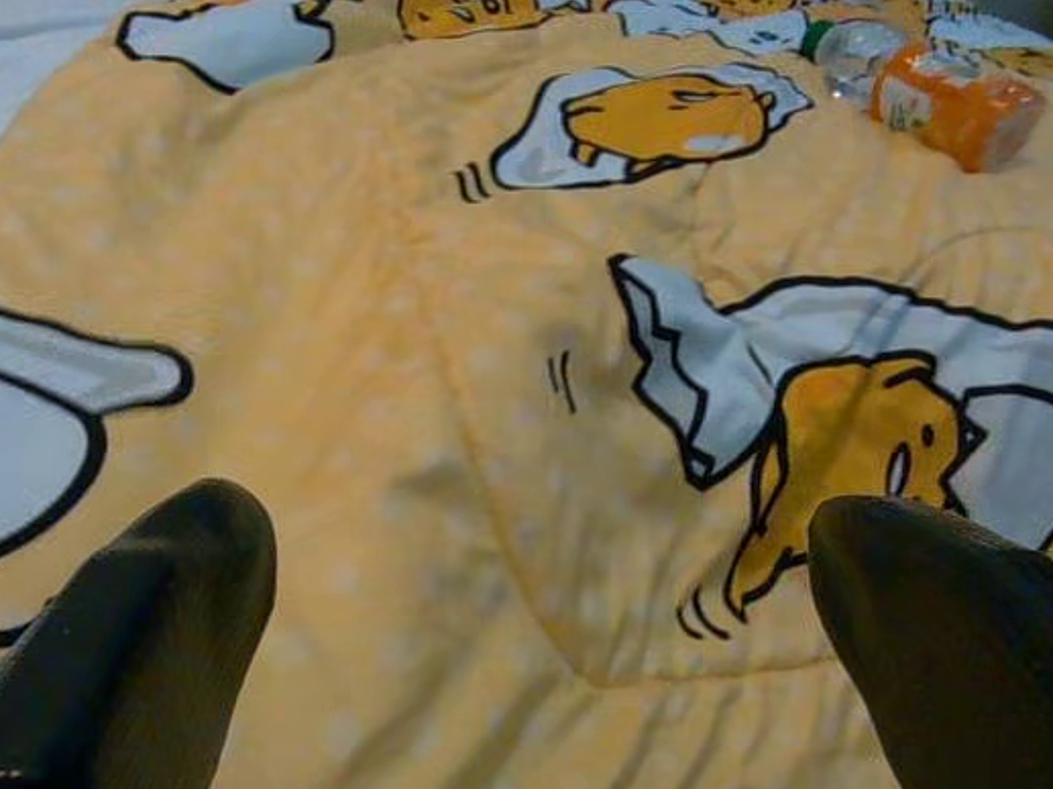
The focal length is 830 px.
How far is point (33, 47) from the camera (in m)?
0.539
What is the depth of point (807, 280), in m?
0.436
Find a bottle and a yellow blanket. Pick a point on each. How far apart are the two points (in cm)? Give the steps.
Bottle: pixel (976, 117), depth ≈ 51.9 cm
Yellow blanket: pixel (514, 268), depth ≈ 37.1 cm
Offset in the image plane ≈ 32.4 cm
Depth offset = 51.9 - 37.1 = 14.8 cm
Total distance = √(offset in the image plane² + depth offset²) = √(32.4² + 14.8²) = 35.6 cm
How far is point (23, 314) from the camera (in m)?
0.319
